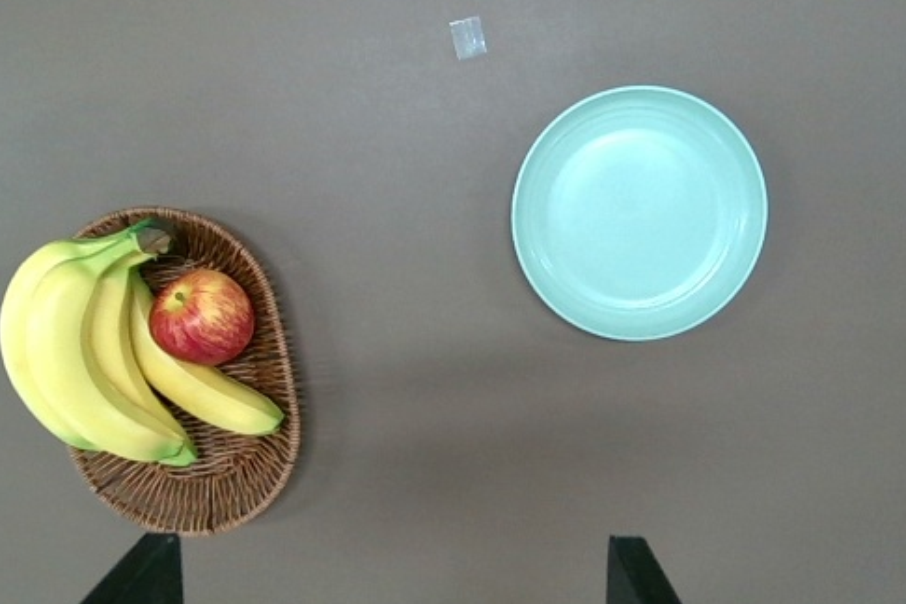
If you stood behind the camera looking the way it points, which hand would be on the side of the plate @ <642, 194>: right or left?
Right
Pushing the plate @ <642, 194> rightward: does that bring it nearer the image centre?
No
